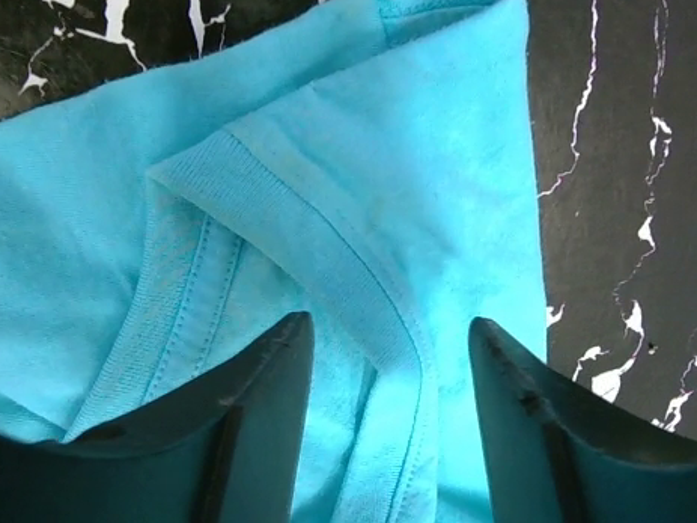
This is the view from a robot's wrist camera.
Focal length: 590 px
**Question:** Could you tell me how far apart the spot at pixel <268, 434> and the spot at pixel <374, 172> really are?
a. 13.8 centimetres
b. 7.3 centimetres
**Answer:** b. 7.3 centimetres

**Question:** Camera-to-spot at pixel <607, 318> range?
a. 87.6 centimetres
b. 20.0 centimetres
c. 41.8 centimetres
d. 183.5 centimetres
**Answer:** b. 20.0 centimetres

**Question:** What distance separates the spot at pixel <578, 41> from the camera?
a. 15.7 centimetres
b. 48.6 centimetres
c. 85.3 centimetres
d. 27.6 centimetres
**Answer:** a. 15.7 centimetres

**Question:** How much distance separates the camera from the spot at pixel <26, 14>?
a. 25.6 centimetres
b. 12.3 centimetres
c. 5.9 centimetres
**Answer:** b. 12.3 centimetres

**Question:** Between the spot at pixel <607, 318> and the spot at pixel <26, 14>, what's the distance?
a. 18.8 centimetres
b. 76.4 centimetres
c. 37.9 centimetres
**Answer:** a. 18.8 centimetres

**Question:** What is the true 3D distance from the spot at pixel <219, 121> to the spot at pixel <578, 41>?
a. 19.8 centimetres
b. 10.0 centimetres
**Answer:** b. 10.0 centimetres

